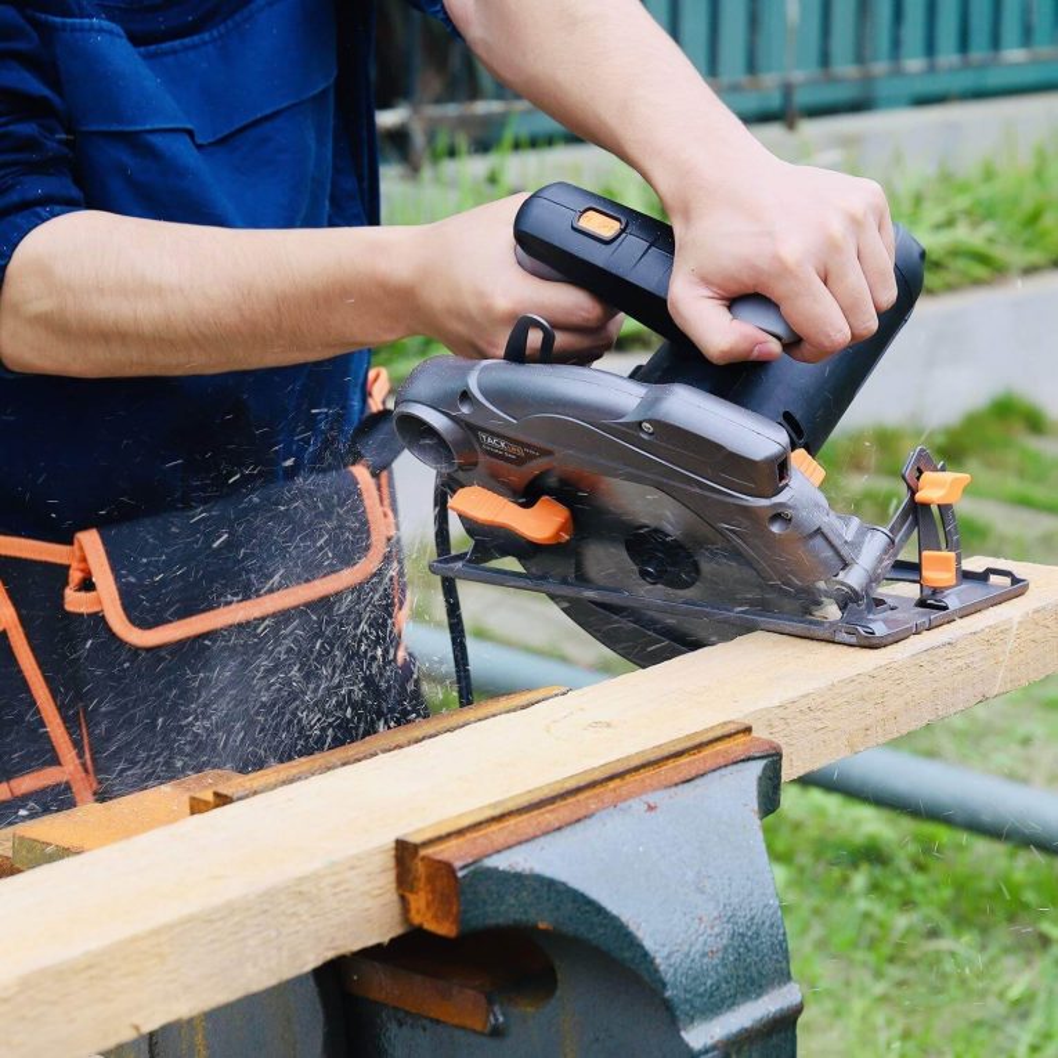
Prompt: How long is the saw base plate at (741, 621) please, in millimetres? Roughly is fine.
Response: 275 mm.

